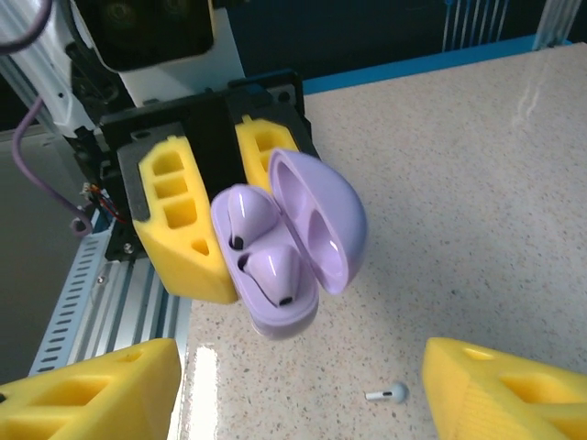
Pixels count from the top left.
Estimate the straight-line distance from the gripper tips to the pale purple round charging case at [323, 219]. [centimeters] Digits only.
3.7
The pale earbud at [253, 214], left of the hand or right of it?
left
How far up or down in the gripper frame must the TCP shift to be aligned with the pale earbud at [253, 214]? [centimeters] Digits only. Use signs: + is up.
+3.0
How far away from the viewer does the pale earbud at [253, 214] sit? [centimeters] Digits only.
10.0
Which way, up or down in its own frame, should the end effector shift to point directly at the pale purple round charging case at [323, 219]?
up
